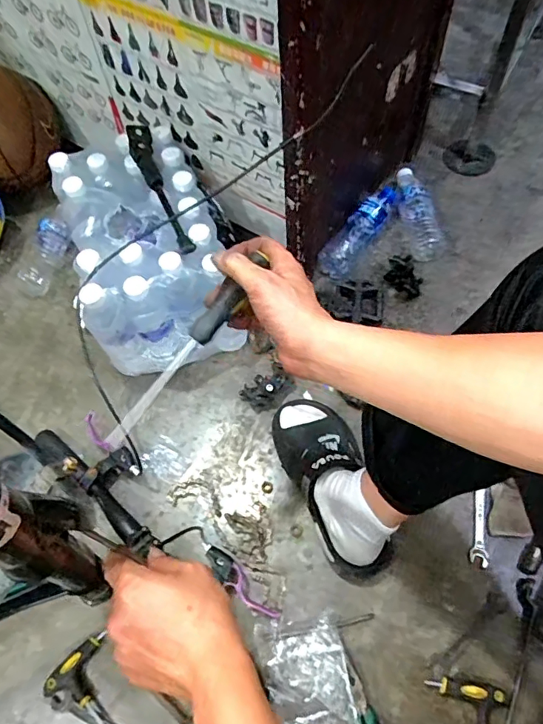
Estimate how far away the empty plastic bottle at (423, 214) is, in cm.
98.3
